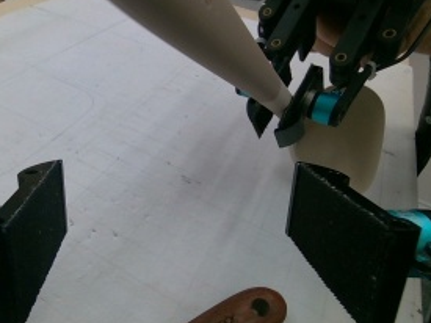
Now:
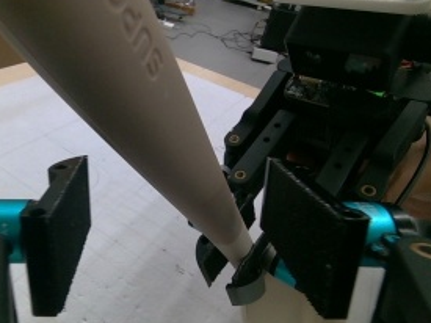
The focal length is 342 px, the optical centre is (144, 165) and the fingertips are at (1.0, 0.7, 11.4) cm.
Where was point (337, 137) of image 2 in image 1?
out of view
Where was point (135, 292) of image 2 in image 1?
[142, 202]
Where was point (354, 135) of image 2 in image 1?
out of view
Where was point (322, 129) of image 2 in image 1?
out of view
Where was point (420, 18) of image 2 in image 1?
out of view
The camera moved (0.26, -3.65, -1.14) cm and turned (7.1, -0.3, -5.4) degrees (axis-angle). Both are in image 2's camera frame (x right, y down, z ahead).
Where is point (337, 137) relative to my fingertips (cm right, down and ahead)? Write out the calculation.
In image 1: out of view, so can't triangulate
Estimated depth ≈ 16.7 cm
Right of the camera = (x - centre x) · depth / focal length = (337 - 144) · 16.7 / 342 = 9.4 cm
Down from the camera = (y - centre y) · depth / focal length = (137 - 165) · 16.7 / 342 = -1.4 cm
Offset = (right, down, depth) - fingertips = (9.4, -1.4, 16.7) - (1.0, 0.7, 11.4) = (8.4, -2.1, 5.3) cm
Would closing now pinch that exact spot? no
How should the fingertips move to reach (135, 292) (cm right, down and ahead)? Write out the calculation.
In image 1: (142, 202)
Lens distortion: small
Corrected for the turn = (142, 202) rotated by (-7.1, 0.3, 5.4) degrees = (138, 245)
Parallax in y = 245 - 292 = -47 px
Pixels from centre = 245 - 165 = 80 px
Depth = (focal length · move down - pixels from centre · move ahead) / parallax = (342 · (-3.65) - 80 · (-1.14)) / (-47) = (-1248.3 - (-91.2)) / (-47) = -1157.1 / (-47) = 24.6 cm
Right of the camera = (x - centre x) · depth / focal length = (135 - 144) · 24.6 / 342 = -0.6 cm
Down from the camera = (y - centre y) · depth / focal length = (292 - 165) · 24.6 / 342 = 9.1 cm
Offset = (right, down, depth) - fingertips = (-0.6, 9.1, 24.6) - (1.0, 0.7, 11.4) = (-1.6, 8.4, 13.2) cm
Would closing now pinch that exact spot? no
